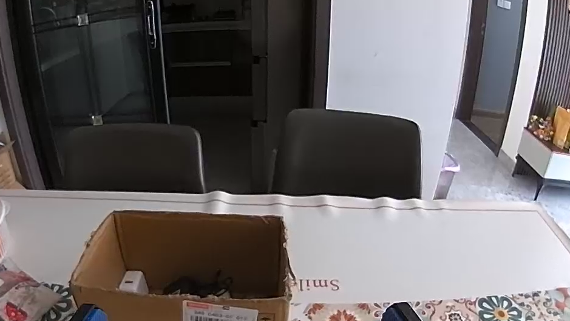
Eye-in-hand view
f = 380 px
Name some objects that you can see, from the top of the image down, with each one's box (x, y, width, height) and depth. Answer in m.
black chair: [272, 109, 149, 90], 0.939 m
black chair: [62, 123, 144, 70], 0.849 m
small white box: [119, 271, 30, 24], 0.514 m

